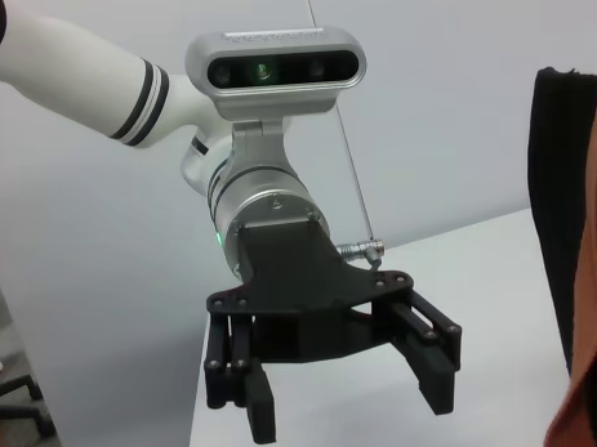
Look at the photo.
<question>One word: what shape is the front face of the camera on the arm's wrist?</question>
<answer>Oval</answer>
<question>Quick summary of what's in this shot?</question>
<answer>A robot arm with a two-fingered gripper and a camera mounted on its wrist, beside a plain wall and a white surface.</answer>
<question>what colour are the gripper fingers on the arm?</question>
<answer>Black</answer>
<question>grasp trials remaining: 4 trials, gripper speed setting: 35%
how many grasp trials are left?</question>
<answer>4 trials</answer>
<question>Relative to the camera, is the point at 30,236 nearer than the point at 551,231?</question>
<answer>No</answer>
